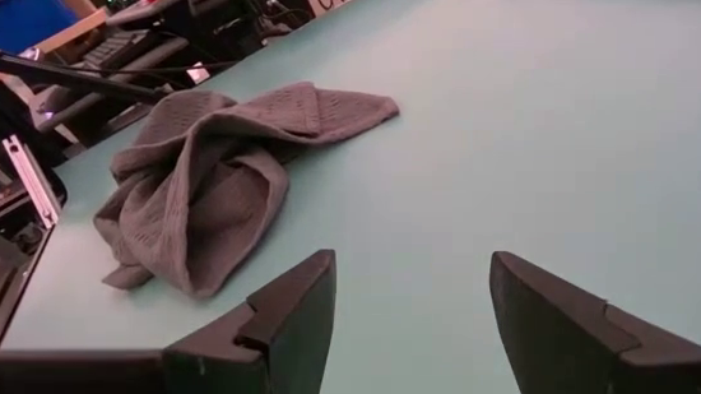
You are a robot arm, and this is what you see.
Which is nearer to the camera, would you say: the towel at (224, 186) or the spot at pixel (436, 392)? The spot at pixel (436, 392).
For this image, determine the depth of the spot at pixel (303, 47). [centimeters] 70.7 cm.
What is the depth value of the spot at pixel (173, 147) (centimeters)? 39.7 cm.
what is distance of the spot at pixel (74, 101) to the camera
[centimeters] 82.1 cm.
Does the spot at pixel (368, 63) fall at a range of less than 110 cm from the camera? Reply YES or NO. YES.
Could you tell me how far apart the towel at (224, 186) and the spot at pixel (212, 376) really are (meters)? 0.348 m.
